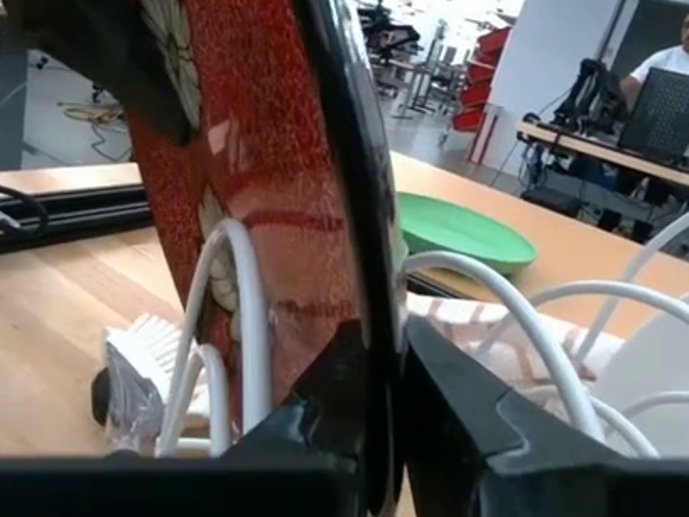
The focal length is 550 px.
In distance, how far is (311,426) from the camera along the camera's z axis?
2.51 inches

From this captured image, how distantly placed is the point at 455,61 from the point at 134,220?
4.806 meters

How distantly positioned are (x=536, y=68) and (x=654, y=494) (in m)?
5.069

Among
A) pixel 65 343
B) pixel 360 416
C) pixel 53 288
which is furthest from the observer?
pixel 53 288

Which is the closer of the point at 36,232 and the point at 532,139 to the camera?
the point at 36,232

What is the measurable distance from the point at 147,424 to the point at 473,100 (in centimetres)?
496.8

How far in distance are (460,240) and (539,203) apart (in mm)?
1973

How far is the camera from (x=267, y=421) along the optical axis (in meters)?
0.065

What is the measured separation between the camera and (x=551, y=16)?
4.482 metres

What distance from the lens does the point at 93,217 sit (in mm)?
524

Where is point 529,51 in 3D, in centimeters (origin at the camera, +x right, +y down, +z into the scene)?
(155.0, -173.8, 460.4)

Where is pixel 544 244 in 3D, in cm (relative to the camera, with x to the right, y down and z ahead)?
(34.6, -2.5, 96.0)

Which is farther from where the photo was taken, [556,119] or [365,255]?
[556,119]

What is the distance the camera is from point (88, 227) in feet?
1.716

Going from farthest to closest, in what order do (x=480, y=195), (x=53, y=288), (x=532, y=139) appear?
(x=532, y=139) > (x=480, y=195) > (x=53, y=288)

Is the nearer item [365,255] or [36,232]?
[365,255]

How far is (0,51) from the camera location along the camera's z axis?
1759mm

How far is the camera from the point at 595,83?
2906 millimetres

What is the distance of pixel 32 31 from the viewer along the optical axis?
201 mm

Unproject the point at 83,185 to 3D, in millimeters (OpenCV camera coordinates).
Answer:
(-306, -86, 632)

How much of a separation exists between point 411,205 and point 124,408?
647 millimetres

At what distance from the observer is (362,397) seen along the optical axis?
7.2 centimetres
